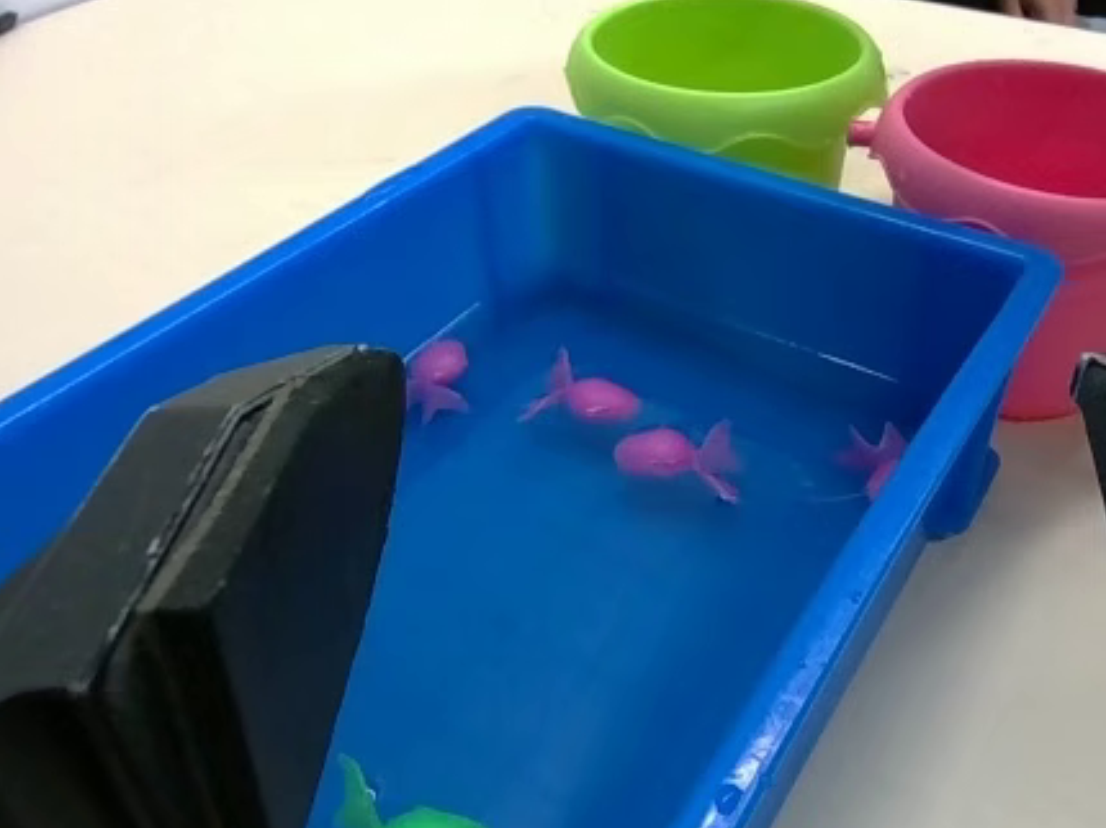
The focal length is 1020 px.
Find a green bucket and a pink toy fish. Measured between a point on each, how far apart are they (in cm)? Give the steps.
Green bucket: pixel (742, 57), depth ≈ 42.0 cm
Pink toy fish: pixel (657, 453), depth ≈ 30.4 cm
Offset in the image plane ≈ 16.1 cm
Depth offset = 42.0 − 30.4 = 11.6 cm
Straight-line distance = √(offset in the image plane² + depth offset²) = √(16.1² + 11.6²) = 19.8 cm
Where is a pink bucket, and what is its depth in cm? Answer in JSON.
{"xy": [1091, 165], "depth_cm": 36.6}
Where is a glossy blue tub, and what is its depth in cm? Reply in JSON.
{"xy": [605, 662], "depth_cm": 25.6}
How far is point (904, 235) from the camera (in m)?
0.30
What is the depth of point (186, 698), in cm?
6.1
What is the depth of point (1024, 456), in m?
0.33
